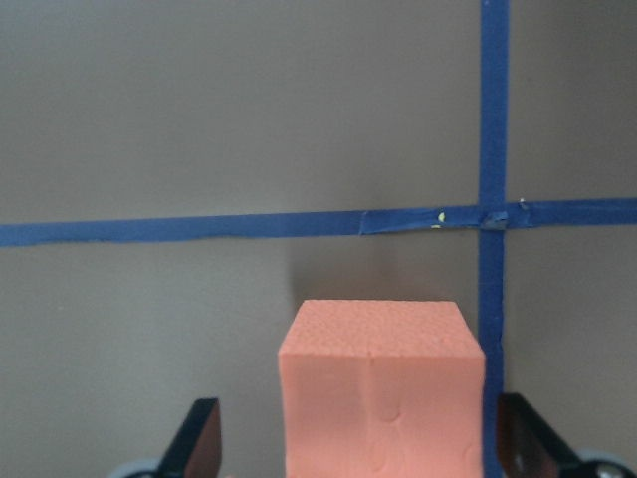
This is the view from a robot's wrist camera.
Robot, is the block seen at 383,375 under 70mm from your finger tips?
yes
